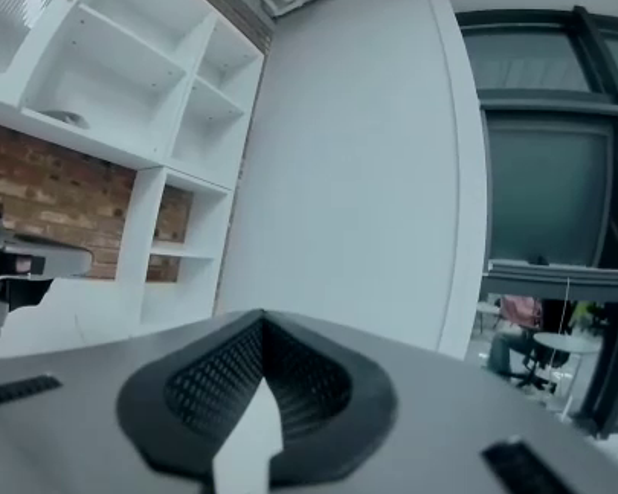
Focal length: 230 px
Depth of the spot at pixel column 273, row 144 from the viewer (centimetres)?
It's 106 cm away.

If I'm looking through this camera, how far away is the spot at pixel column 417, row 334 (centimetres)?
Maybe 76 cm.

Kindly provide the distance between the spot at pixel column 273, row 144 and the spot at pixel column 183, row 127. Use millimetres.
~455 mm

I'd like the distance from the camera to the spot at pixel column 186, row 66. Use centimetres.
Approximately 52 cm.

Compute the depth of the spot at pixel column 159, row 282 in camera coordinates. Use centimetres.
The camera is 83 cm from the spot at pixel column 159, row 282.

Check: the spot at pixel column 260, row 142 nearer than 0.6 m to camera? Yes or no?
No.

